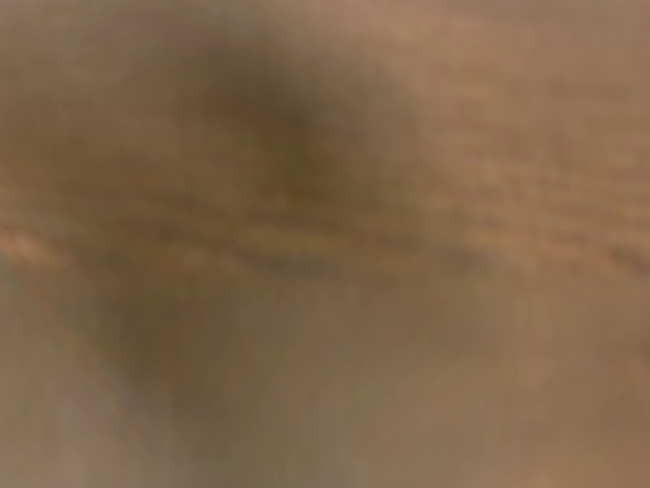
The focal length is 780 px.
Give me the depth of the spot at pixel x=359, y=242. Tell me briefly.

351 millimetres or so.

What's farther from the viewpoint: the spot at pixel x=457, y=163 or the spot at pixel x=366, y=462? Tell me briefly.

The spot at pixel x=457, y=163 is farther.

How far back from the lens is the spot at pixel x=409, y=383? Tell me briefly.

Somewhere near 333 millimetres.

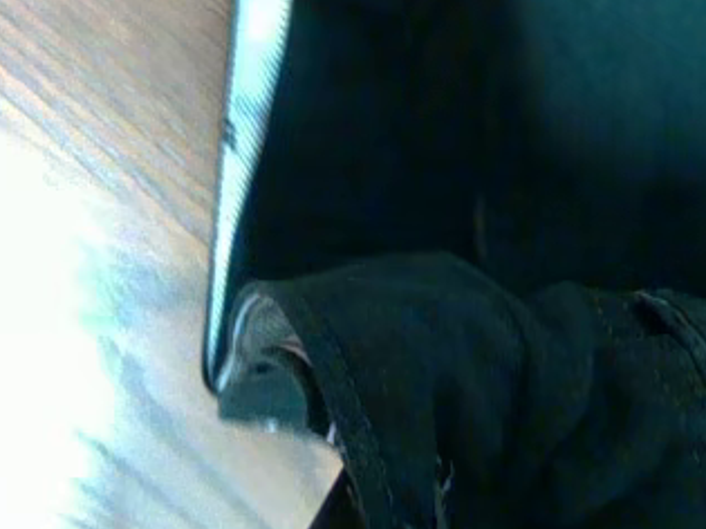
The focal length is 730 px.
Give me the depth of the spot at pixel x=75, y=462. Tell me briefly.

272 millimetres or so.

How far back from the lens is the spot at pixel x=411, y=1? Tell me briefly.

Somewhere near 283 millimetres.

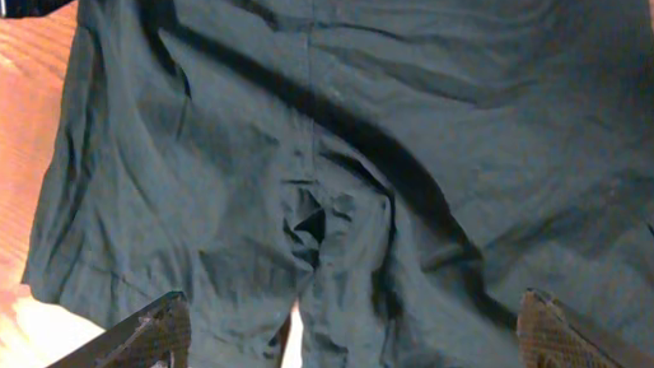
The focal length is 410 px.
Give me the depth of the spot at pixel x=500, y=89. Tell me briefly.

316 millimetres or so.

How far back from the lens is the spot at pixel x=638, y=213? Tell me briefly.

Somewhere near 285 millimetres.

